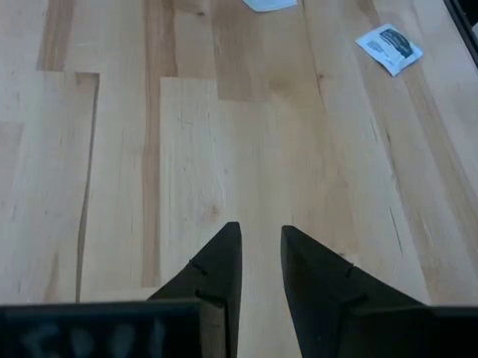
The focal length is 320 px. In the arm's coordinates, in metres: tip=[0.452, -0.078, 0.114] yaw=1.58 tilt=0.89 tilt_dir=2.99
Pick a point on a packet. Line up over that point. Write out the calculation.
Packet: pixel (389, 48)
Spot straight below the gripper: (222, 293)
Gap right in the picture ≈ 0.154 m
Gap up in the picture ≈ 0.229 m
Picture right, in the arm's axes = (cos(yaw), sin(yaw)) = (cos(1.58), sin(1.58)) = (-0.009, 1.000)
Picture up, in the arm's axes = (-sin(yaw), cos(yaw)) = (-1.000, -0.009)
Move = gap right * picture right + gap up * picture up = 0.154 * (-0.009, 1.000) + 0.229 * (-1.000, -0.009) = (-0.230, 0.152) m
Goal = tip + move = (0.452, -0.078) + (-0.230, 0.152) = (0.222, 0.074) m
Length of the move = sqrt((-0.230)^2 + 0.152^2) = 0.276 m
Lined up before the move (within 0.02 m)? 0.276 >= 0.02, so no
